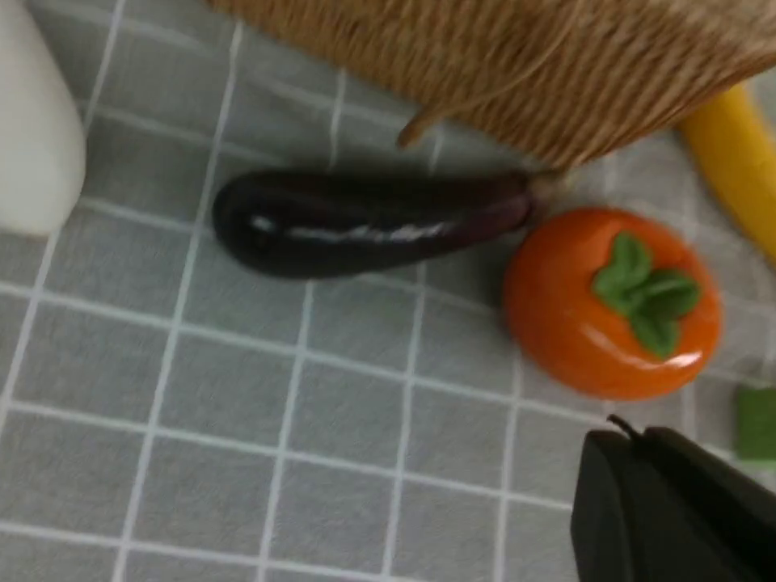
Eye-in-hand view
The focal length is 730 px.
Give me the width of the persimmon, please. 8.3 centimeters
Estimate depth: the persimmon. 27.6 centimeters
